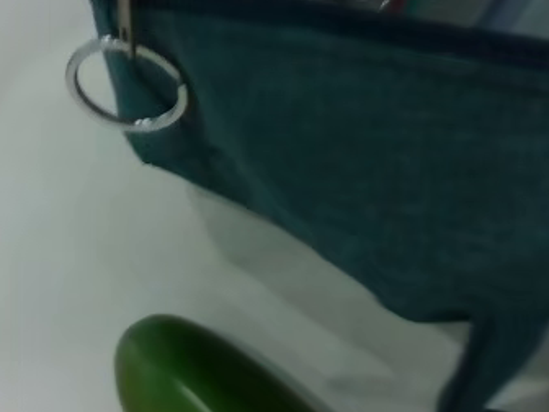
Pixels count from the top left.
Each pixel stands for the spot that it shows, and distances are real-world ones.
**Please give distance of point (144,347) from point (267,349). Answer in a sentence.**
A string stretched from point (144,347) to point (267,349) would measure 5.0 cm.

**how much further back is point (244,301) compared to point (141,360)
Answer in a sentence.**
The offset in depth of point (244,301) relative to point (141,360) is 4.9 cm.

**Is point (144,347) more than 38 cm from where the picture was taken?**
no

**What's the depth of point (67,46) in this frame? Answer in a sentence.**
Seen from the camera, point (67,46) lies at a depth of 39.6 cm.

